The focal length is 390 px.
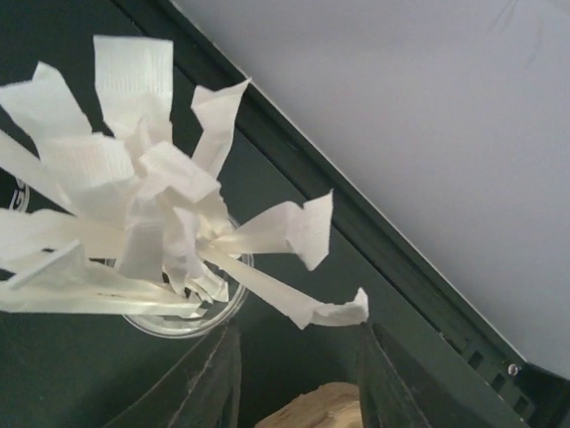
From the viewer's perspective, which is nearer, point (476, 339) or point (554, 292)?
point (554, 292)

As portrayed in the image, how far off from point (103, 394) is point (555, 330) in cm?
34.0

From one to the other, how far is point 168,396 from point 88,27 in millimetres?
330

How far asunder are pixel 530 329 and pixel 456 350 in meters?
0.064

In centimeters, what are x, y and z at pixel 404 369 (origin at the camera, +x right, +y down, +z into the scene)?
(2.2, 2.8, 7.0)

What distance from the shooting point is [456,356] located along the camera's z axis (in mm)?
324

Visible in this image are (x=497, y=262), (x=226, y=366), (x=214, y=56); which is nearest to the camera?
(x=226, y=366)

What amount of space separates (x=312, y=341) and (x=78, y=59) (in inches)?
11.21

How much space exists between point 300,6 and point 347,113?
3.29 inches

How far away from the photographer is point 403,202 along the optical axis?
326 mm

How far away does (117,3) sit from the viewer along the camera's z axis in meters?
0.318

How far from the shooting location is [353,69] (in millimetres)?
250

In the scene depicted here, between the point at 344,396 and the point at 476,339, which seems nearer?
the point at 344,396

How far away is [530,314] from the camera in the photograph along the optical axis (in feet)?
1.011

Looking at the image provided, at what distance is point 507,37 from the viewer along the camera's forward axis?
162mm

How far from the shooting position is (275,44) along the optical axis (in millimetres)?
293

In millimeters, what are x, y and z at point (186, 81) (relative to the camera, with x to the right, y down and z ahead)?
(-81, -108, 316)

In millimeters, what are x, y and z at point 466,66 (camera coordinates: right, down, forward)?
(89, -73, 188)

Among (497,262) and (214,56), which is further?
(214,56)

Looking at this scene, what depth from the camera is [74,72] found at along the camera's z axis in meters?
0.297

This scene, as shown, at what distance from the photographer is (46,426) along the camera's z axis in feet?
0.852

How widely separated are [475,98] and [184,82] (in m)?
0.220

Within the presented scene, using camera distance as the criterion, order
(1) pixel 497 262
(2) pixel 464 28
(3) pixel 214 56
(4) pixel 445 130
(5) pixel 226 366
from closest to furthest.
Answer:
(5) pixel 226 366
(2) pixel 464 28
(4) pixel 445 130
(1) pixel 497 262
(3) pixel 214 56
